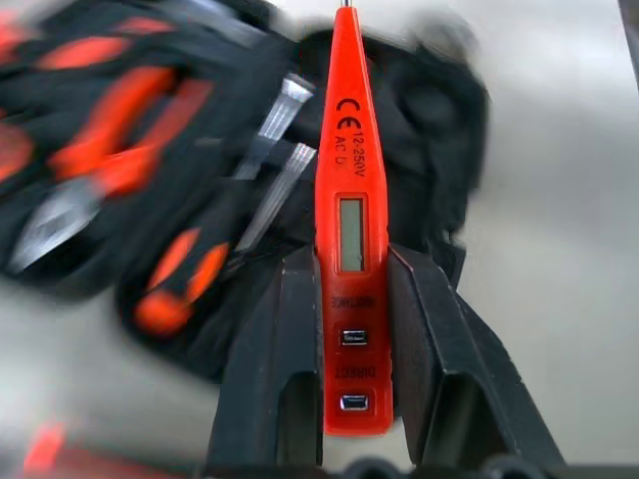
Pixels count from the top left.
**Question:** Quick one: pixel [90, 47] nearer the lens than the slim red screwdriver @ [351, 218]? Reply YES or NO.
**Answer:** NO

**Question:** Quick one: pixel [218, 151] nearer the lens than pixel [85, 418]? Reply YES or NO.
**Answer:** NO

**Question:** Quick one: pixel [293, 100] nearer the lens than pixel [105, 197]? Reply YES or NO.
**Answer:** NO

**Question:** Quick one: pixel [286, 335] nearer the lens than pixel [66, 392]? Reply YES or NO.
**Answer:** YES

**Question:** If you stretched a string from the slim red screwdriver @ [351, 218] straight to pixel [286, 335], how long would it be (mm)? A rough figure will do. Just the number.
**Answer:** 37

